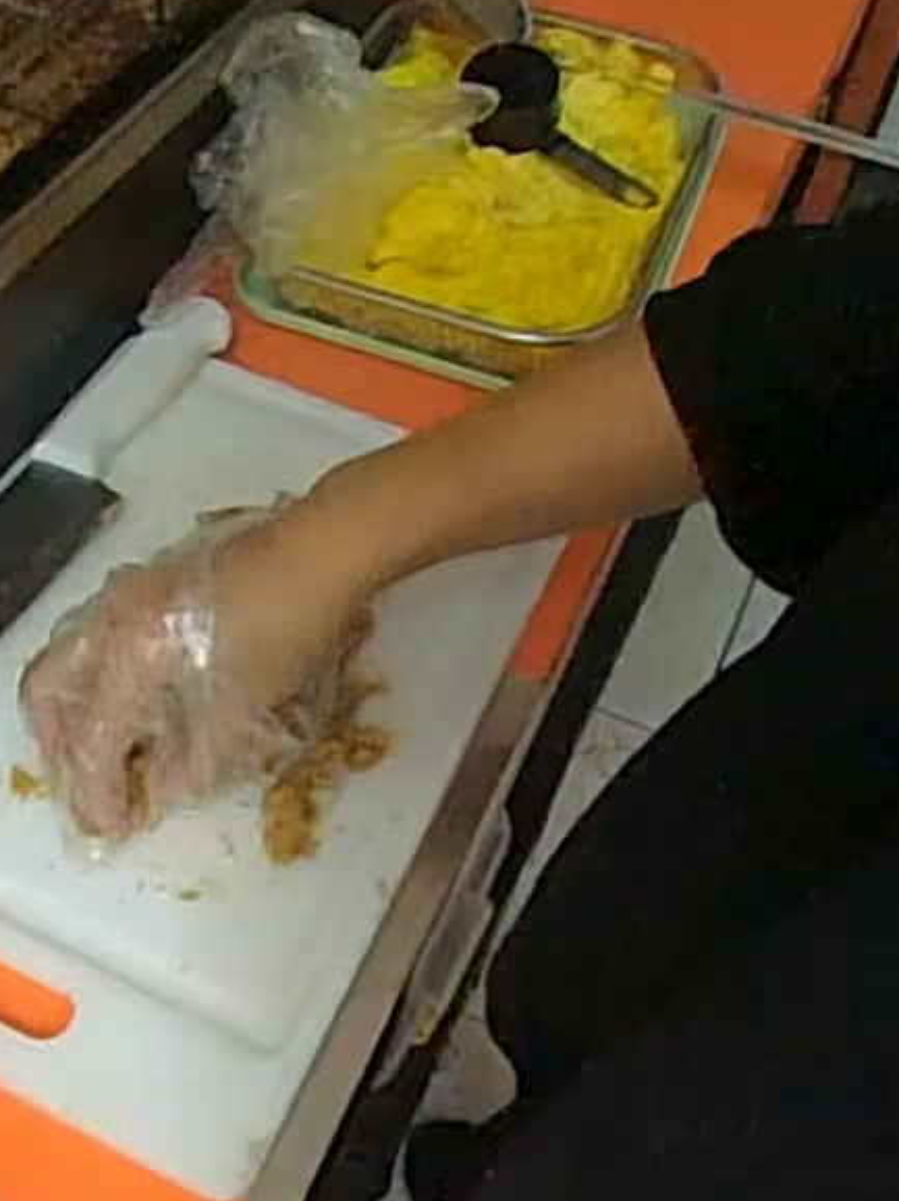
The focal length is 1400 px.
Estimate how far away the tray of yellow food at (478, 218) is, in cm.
77.1
